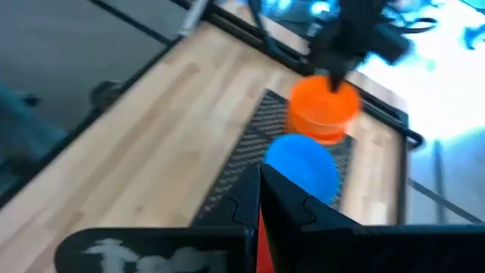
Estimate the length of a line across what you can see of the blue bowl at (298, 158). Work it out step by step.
Real size ≈ 11.6 cm
Edges: (274, 140), (338, 185)
Size in pixels = √((338 − 274)² + (185 − 140)²) = 78 px
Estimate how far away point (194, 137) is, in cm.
56.6
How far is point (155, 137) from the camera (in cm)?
53.7
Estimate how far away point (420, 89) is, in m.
2.657
